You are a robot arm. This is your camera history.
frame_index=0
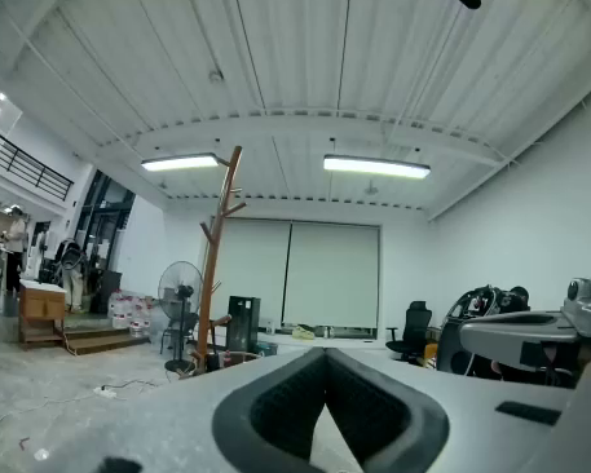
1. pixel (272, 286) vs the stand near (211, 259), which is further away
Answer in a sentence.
Pixel (272, 286) is the farther one.
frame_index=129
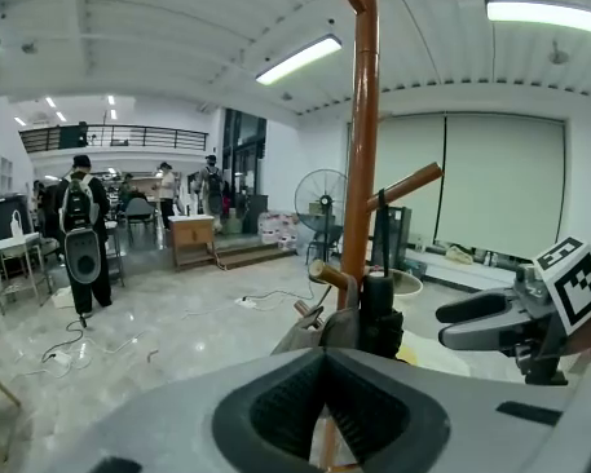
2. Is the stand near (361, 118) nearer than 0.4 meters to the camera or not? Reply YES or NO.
YES
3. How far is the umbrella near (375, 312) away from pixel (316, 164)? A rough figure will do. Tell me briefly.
About 4.1 meters.
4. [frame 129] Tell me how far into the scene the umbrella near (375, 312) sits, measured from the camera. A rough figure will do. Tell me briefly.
Close to 0.2 meters.
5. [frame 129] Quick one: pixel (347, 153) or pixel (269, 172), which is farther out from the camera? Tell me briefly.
Looks like pixel (269, 172).
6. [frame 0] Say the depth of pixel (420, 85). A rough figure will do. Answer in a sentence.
The camera is 1.3 meters from pixel (420, 85).
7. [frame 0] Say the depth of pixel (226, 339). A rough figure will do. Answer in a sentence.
I'd say 2.7 meters.
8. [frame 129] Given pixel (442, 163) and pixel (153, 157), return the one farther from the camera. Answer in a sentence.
That would be pixel (153, 157).
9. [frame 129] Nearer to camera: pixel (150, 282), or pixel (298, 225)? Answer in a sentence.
It's pixel (150, 282).
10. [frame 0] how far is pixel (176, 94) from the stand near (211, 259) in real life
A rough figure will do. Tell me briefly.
Looks like 2.1 meters.
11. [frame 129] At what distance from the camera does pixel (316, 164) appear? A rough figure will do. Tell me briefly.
4.0 meters, roughly.
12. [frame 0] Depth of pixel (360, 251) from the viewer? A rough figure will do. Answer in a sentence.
I'd say 3.6 meters.
